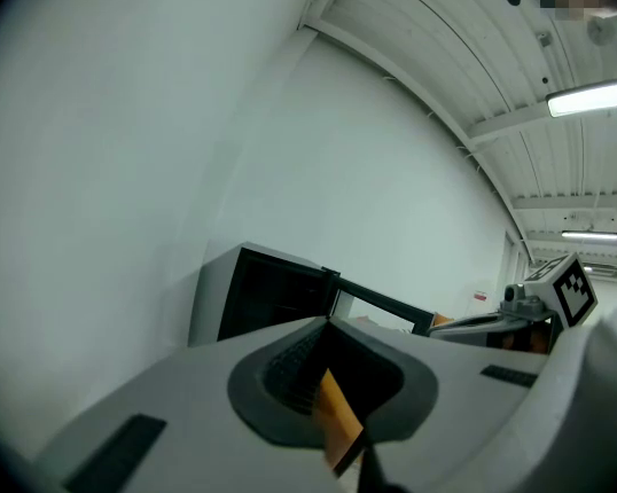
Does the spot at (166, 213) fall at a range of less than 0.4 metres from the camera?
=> No.
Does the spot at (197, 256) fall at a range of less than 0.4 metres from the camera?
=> No.
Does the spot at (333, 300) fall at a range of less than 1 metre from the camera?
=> Yes.
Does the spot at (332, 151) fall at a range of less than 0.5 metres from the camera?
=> No.
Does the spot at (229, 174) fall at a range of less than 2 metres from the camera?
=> Yes.
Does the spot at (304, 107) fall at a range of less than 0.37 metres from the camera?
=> No.
